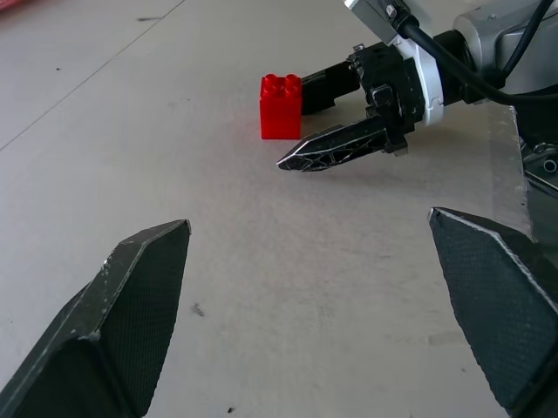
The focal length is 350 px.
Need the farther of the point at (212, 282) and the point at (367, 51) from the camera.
It's the point at (367, 51).
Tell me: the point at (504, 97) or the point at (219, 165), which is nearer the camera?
The closer one is the point at (504, 97).
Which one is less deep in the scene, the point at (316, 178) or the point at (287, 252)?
The point at (287, 252) is the nearer one.
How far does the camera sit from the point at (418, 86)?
Around 214 millimeters.
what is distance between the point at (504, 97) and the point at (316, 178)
Around 123 millimeters, point to point.
